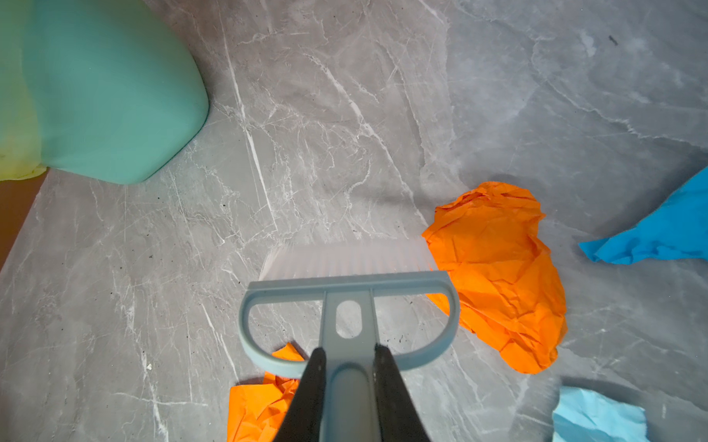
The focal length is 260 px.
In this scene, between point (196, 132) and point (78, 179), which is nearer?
point (196, 132)

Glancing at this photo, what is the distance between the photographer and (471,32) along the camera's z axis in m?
0.249

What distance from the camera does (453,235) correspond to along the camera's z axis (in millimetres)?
194

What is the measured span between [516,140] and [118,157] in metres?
0.424

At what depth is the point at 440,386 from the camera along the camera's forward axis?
20.1 centimetres

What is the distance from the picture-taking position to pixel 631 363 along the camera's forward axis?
17.1cm

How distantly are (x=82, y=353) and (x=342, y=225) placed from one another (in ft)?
1.229

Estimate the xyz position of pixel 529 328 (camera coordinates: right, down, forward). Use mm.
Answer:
(111, 64, 169)

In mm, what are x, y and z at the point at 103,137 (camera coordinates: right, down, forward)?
(-270, -85, 273)

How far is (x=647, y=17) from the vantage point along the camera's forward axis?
20.5cm

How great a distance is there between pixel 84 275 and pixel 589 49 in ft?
2.041

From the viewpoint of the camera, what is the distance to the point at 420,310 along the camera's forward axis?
215mm

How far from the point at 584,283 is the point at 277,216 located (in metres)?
0.263

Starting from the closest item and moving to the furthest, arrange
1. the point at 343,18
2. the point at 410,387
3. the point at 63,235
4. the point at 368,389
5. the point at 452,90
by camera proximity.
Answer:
the point at 368,389, the point at 410,387, the point at 452,90, the point at 343,18, the point at 63,235

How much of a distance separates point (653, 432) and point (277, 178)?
333 millimetres

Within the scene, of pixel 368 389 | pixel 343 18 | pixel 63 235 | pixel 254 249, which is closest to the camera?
pixel 368 389

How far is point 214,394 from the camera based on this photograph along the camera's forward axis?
260 millimetres

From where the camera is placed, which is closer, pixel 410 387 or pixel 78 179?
pixel 410 387

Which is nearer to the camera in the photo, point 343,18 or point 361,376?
point 361,376

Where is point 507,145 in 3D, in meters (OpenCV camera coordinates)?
(0.129, -0.060, 0.219)

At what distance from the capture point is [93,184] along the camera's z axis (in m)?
0.397

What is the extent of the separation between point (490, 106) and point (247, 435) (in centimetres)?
34.5

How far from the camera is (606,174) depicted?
193mm
